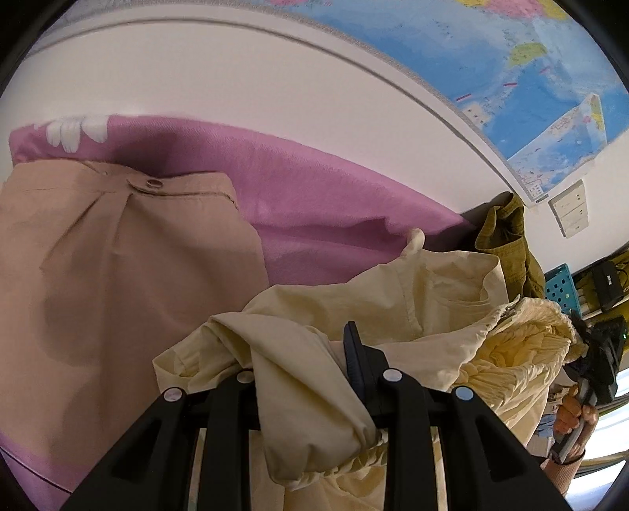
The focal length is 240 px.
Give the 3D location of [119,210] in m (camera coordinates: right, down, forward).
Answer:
(-0.133, -0.041, 0.119)

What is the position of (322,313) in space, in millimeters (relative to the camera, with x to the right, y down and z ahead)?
(5, 30, 169)

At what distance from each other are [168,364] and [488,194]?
381 mm

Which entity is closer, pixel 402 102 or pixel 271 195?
pixel 402 102

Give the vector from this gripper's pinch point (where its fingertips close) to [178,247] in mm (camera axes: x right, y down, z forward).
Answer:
(-85, -50, 2)

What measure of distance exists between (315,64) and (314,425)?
200 millimetres

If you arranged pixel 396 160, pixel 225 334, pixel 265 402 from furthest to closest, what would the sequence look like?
pixel 396 160 > pixel 225 334 > pixel 265 402

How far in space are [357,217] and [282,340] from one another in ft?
0.670

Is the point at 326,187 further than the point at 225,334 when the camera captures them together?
Yes

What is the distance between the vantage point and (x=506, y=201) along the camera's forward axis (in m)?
0.259

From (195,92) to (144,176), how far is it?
0.079m

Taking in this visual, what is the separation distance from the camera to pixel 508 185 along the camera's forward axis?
23.1 cm

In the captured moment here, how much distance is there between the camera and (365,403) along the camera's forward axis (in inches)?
2.83

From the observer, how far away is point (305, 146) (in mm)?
197

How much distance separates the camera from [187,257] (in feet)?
0.437

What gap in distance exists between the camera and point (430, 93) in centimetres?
13.8

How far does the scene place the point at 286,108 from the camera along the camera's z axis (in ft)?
0.515

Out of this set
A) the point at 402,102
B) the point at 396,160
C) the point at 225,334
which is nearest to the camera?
the point at 225,334

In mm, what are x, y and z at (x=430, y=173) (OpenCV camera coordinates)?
(128, -108, 231)

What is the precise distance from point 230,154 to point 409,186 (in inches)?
7.67

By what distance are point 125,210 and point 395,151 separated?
0.235m

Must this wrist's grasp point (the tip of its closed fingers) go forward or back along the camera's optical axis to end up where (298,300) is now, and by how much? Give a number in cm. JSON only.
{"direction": "forward", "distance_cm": 3.4}

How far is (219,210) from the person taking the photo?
0.159 m

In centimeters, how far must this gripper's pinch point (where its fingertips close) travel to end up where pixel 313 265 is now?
10.9

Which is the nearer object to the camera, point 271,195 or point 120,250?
point 120,250

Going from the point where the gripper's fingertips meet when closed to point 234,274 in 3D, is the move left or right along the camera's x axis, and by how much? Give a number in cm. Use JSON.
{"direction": "left", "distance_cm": 5.1}

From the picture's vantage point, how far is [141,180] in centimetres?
14.3
